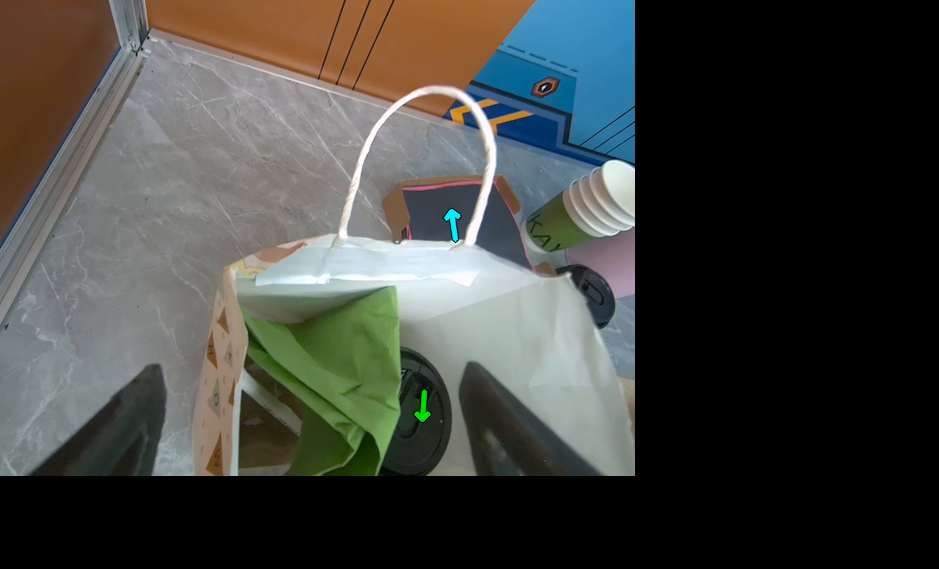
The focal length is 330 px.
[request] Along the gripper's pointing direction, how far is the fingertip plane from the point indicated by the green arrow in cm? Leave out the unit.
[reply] 9.1
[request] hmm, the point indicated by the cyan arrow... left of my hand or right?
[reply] right
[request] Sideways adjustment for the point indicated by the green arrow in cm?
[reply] right 8.3
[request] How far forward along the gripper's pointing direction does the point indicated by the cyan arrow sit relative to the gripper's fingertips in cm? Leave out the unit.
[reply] 36.4
